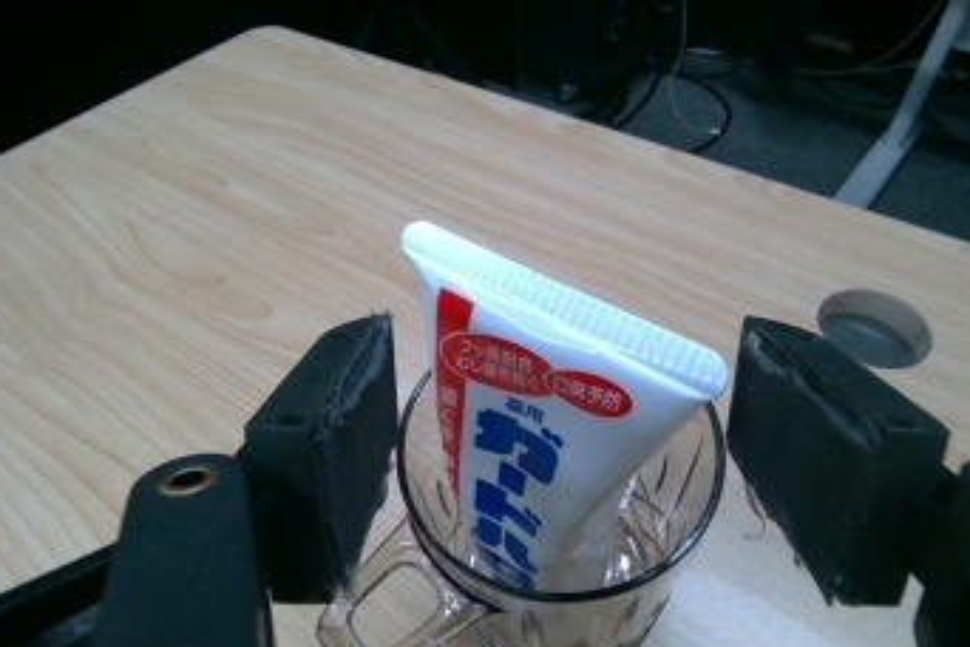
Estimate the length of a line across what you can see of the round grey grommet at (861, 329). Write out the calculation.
Physical size ≈ 4.8 cm
Endpoints: (821, 329), (928, 329)
Size in the image = 928 - 821 = 107 px
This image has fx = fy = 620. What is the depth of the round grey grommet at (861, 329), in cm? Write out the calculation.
Depth = focal length · physical size / size in the image = 620 · 4.8 / 107 = 27.8 cm
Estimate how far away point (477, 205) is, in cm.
36.4
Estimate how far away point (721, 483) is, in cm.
13.4
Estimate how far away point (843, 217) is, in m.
0.34
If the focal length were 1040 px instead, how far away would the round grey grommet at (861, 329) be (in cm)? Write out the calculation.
Depth = focal length · physical size / size in the image = 1040 · 4.8 / 107 = 46.7 cm
